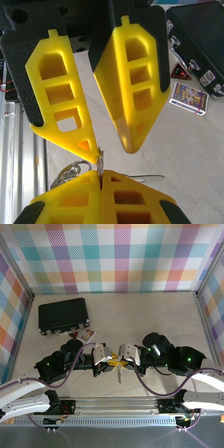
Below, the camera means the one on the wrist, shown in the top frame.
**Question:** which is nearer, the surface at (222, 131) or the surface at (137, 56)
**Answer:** The surface at (137, 56).

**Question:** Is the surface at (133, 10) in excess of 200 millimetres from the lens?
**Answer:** No.

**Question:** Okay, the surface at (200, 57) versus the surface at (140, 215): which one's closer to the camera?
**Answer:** The surface at (140, 215).

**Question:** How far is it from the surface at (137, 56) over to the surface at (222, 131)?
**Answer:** 456 millimetres.

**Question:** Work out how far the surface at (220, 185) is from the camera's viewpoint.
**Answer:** 400 millimetres.

